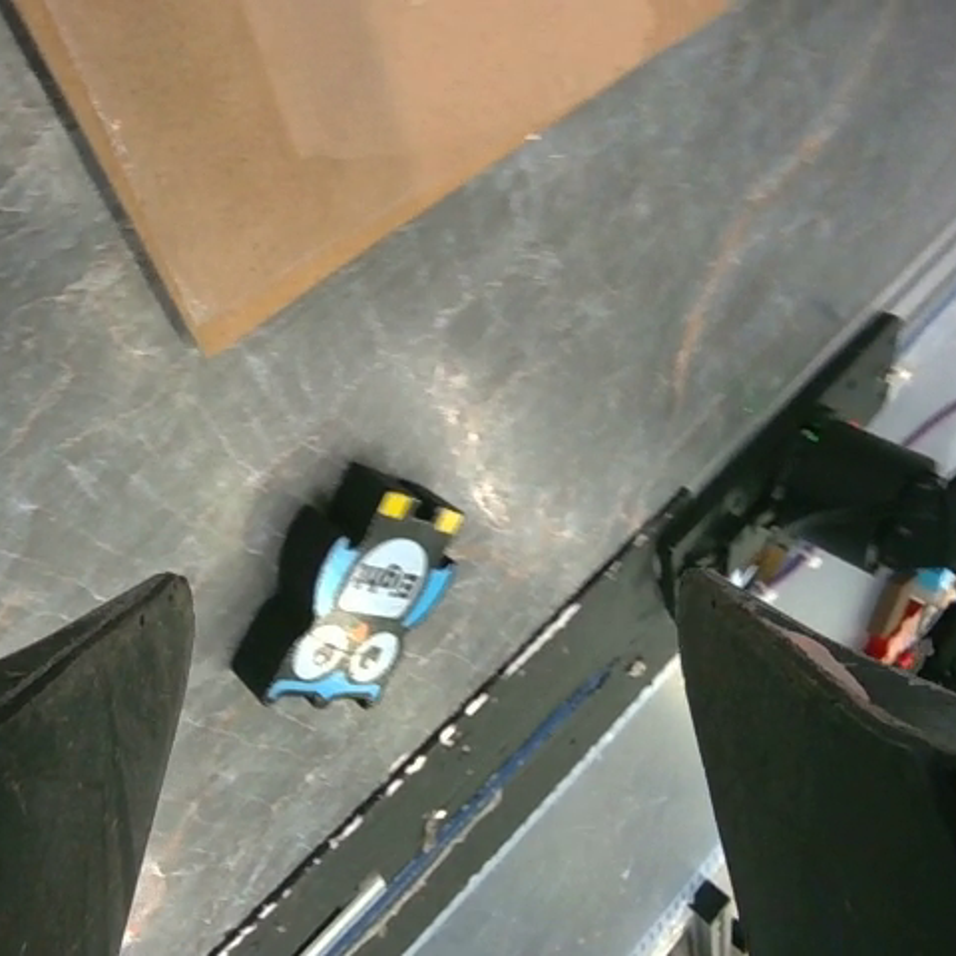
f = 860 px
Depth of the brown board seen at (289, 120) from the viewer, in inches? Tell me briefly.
Looks like 7.1 inches.
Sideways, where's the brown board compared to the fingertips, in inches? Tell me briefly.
Something like 1.2 inches left.
